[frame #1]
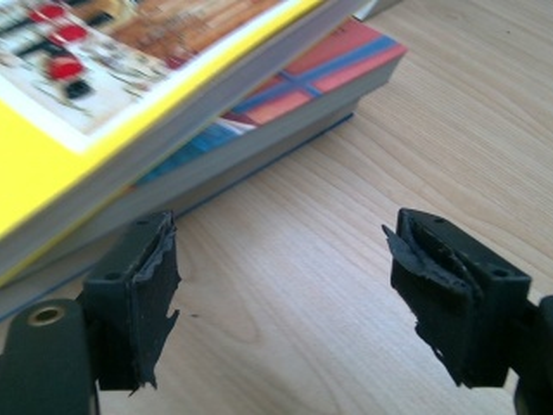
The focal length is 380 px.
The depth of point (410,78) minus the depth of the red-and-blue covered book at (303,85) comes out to 105 millimetres.
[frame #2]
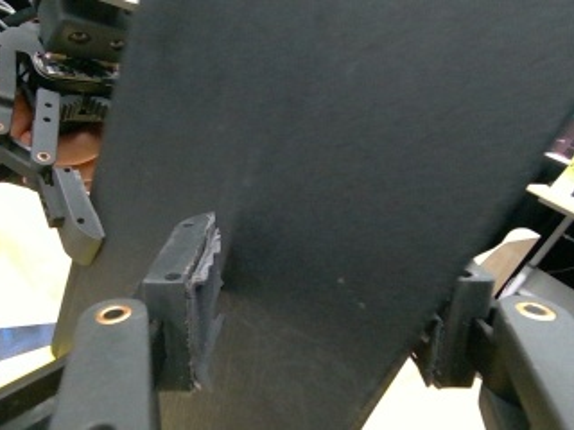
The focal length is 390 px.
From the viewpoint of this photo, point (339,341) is 94 millimetres away.
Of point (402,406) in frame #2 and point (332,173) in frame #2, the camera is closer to point (332,173) in frame #2.
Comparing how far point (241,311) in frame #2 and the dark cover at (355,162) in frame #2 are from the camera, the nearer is the dark cover at (355,162) in frame #2.
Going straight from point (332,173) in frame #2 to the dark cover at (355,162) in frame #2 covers 7 millimetres.
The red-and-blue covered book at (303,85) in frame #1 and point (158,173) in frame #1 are 70 millimetres apart.
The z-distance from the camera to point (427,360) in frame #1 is 154 millimetres.
